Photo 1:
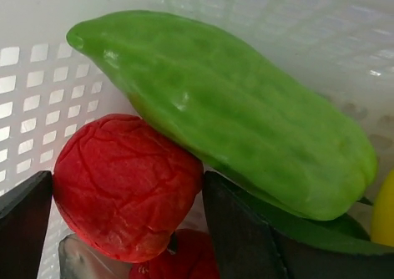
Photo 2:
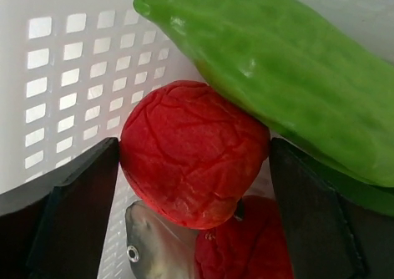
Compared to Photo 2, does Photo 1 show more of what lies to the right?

yes

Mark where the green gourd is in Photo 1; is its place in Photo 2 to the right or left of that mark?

right

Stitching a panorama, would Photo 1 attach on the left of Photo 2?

no

